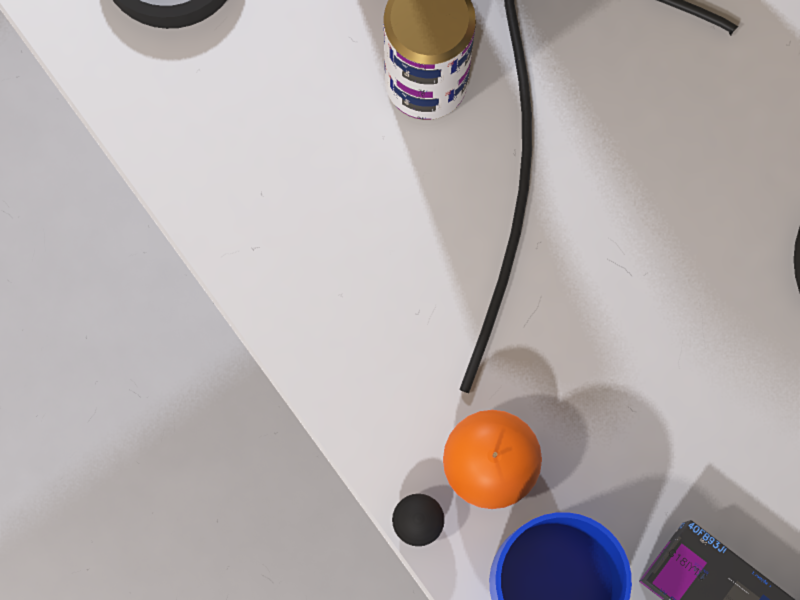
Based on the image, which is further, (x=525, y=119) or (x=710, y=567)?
(x=525, y=119)

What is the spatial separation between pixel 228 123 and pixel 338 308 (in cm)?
13.9

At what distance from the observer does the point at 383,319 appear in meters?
1.21

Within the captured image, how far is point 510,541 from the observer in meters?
1.11

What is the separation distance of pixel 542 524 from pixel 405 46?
307 millimetres

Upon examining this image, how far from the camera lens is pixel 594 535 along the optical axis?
116.1 centimetres

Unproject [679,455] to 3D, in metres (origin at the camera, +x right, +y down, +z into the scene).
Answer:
(0.174, 0.097, 1.199)

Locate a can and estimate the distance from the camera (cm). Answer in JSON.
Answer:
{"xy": [428, 55], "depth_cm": 110.2}

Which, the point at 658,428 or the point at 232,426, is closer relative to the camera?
the point at 658,428

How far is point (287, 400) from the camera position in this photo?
120.6 centimetres

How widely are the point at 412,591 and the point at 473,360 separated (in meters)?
0.62

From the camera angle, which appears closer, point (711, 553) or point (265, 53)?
point (711, 553)

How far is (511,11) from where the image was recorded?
1.24 m

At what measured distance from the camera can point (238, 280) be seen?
3.993 ft

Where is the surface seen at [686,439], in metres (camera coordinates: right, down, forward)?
(0.178, 0.087, 1.201)

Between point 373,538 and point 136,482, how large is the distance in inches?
8.93

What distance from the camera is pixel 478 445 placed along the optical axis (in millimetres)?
1146

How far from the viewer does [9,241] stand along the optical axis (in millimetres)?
1835
